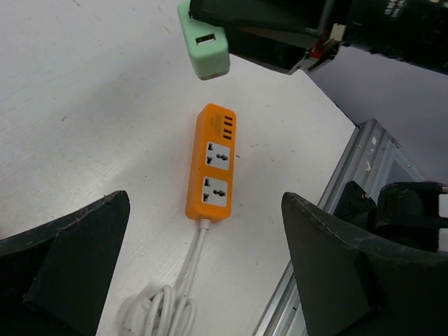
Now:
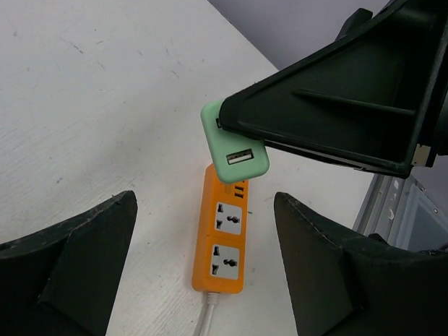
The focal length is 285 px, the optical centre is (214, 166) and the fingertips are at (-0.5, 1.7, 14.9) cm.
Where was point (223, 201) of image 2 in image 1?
[213, 141]
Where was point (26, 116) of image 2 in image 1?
[30, 61]
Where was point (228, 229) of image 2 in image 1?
[217, 165]
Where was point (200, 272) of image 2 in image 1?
[192, 199]
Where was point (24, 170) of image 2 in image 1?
[31, 107]
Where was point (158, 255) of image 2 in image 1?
[155, 187]
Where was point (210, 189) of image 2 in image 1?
[201, 131]
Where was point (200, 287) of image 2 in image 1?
[193, 215]
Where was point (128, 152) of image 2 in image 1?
[125, 97]
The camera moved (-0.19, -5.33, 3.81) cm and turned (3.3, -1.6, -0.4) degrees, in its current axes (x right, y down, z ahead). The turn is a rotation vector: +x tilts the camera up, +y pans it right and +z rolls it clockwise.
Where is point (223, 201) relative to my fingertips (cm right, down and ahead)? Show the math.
Match in image 1: (213, 141)
Lens distortion: small
Corrected for the turn = (213, 141) rotated by (-3.3, 1.6, 0.4) degrees = (221, 157)
Parallax in y = 157 − 201 = -44 px
Pixels from centre = 157 − 166 = -9 px
Depth = (focal length × move down − pixels from centre × move ahead) / parallax = (285 × (-5.33) − (-9) × 3.81) / (-44) = (-1519.05 − (-34.29)) / (-44) = -1484.76 / (-44) = 33.7 cm
Right of the camera = (x − centre x) × depth / focal length = (223 − 214) × 33.7 / 285 = 1.1 cm
Down from the camera = (y − centre y) × depth / focal length = (201 − 166) × 33.7 / 285 = 4.1 cm
From the fingertips = (right, down, depth) − fingertips = (1.1, 4.1, 33.7) − (-0.5, 1.7, 14.9) = (1.6, 2.4, 18.8) cm
Between the fingers? no
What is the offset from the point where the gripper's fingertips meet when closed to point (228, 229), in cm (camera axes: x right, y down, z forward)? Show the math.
Match in image 1: (217, 165)
Lens distortion: small
Corrected for the turn = (217, 165) rotated by (-3.3, 1.6, 0.4) degrees = (225, 181)
Parallax in y = 181 − 229 = -48 px
Pixels from centre = 181 − 166 = 15 px
Depth = (focal length × move down − pixels from centre × move ahead) / parallax = (285 × (-5.33) − 15 × 3.81) / (-48) = (-1519.05 − 57.15) / (-48) = -1576.2 / (-48) = 32.8 cm
Right of the camera = (x − centre x) × depth / focal length = (228 − 214) × 32.8 / 285 = 1.6 cm
Down from the camera = (y − centre y) × depth / focal length = (229 − 166) × 32.8 / 285 = 7.3 cm
From the fingertips = (right, down, depth) − fingertips = (1.6, 7.3, 32.8) − (-0.5, 1.7, 14.9) = (2.1, 5.6, 17.9) cm
Between the fingers? no
